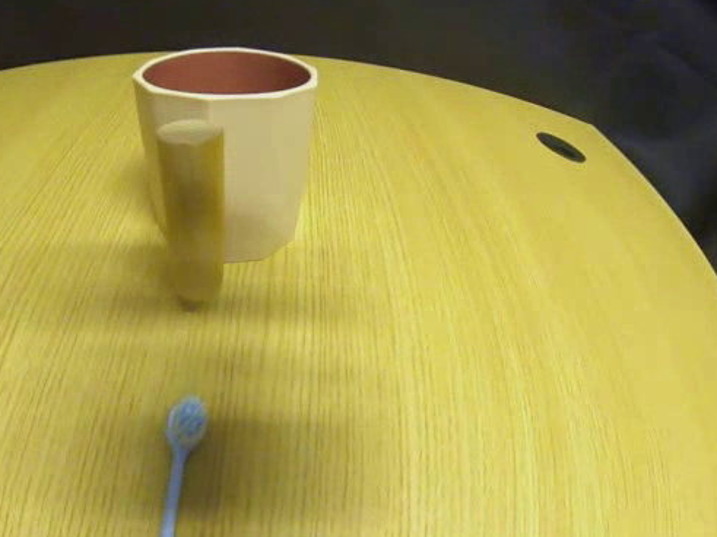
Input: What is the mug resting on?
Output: a wooden table
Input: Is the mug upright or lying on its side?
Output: The mug is upright.
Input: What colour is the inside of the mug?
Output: The inside of the mug is reddish brown.
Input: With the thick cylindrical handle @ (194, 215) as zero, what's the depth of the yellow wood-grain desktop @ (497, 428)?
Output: The yellow wood-grain desktop @ (497, 428) sits 4.5 cm further back.
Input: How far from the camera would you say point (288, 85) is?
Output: Looks like 21.7 cm.
